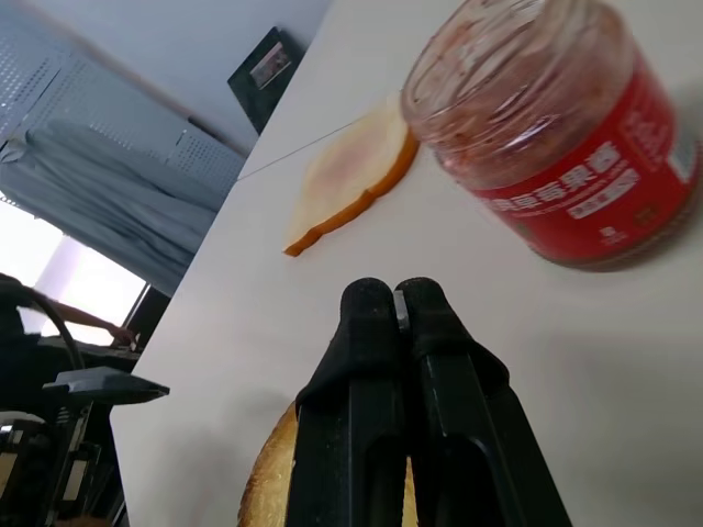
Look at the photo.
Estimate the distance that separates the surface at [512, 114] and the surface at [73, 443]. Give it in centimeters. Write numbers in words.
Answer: twenty-seven centimetres
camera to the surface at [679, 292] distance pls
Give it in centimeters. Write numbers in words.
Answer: thirteen centimetres
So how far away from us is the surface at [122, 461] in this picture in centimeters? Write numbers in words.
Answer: forty-four centimetres
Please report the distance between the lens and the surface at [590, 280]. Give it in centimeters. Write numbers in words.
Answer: fifteen centimetres
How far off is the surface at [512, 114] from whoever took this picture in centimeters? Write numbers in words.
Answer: eleven centimetres
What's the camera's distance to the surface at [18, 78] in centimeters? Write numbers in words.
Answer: one hundred eighteen centimetres
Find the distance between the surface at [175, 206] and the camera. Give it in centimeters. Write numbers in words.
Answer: one hundred thirty-three centimetres
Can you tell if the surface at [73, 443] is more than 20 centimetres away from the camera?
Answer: yes
